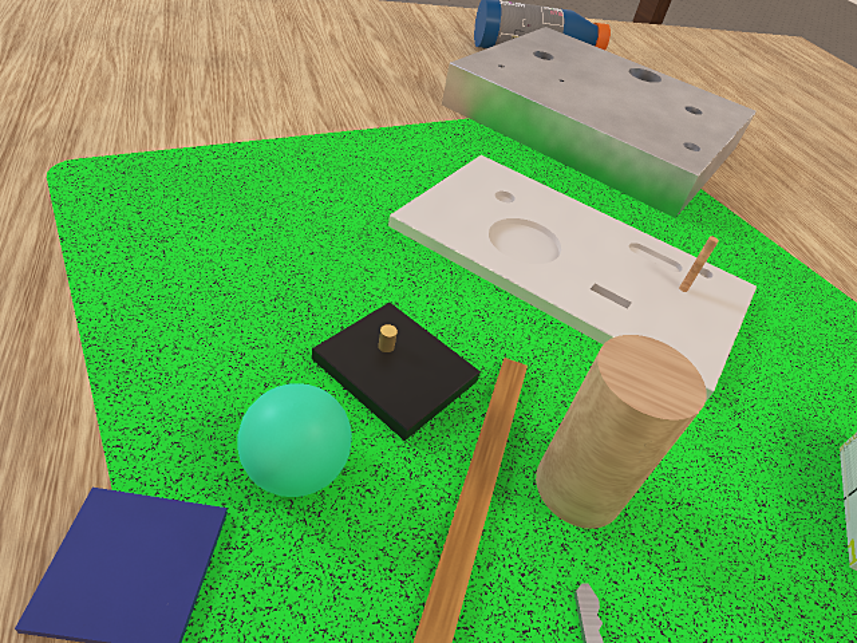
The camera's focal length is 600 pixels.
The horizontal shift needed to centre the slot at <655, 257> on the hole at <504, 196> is 0.106 meters.
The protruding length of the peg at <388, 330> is 0.011 meters.
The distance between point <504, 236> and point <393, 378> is 0.147 meters.
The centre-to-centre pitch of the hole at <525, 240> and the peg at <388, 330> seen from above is 0.132 meters.
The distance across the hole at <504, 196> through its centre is 0.014 meters.
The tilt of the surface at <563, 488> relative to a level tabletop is 90°.
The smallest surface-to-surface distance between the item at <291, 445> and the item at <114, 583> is 0.014 meters.
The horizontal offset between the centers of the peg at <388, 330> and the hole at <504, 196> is 0.168 meters.
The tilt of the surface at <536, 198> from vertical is 90°.
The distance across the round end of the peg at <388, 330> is 0.008 meters.
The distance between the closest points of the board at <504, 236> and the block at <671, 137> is 0.052 meters.
